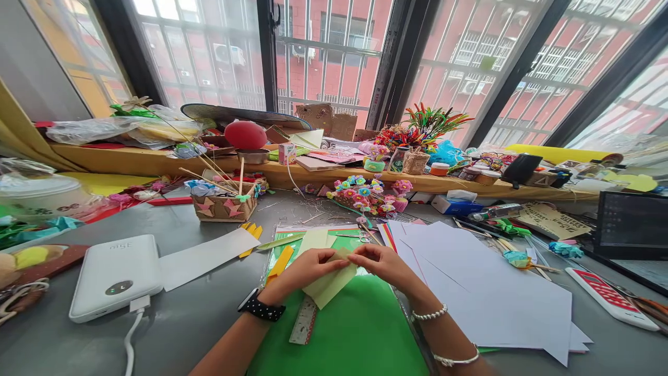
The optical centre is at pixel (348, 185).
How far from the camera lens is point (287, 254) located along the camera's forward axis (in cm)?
33.0

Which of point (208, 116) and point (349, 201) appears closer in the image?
point (349, 201)

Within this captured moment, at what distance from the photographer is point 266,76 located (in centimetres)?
90.7

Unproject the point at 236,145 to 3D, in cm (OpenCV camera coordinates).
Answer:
(-34.7, -16.6, 51.2)

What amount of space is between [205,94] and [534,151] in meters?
2.18

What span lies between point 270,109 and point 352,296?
3.998 feet

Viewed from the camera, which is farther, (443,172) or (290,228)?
(443,172)

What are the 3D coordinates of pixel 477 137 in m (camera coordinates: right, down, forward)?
(0.912, -0.453, 1.169)

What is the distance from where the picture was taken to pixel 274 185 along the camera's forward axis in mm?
636

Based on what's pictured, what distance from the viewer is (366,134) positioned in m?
0.95

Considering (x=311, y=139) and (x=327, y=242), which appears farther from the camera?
(x=311, y=139)

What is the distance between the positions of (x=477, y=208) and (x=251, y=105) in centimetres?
142.1

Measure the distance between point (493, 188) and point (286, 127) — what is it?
1049 millimetres

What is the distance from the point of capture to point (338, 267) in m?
0.26

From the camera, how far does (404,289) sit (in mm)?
226

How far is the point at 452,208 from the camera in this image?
1.948 feet

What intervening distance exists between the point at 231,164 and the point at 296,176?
0.21 m

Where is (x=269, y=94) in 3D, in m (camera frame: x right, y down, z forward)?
(-0.456, -0.701, 0.957)

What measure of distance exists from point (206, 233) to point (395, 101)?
3.908 feet

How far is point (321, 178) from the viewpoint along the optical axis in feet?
1.89

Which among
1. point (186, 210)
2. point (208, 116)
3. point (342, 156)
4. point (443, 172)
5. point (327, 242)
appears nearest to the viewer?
point (327, 242)

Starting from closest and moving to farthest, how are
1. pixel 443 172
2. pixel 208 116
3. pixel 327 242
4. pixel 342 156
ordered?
pixel 327 242, pixel 443 172, pixel 342 156, pixel 208 116

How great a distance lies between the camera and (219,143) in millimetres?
619
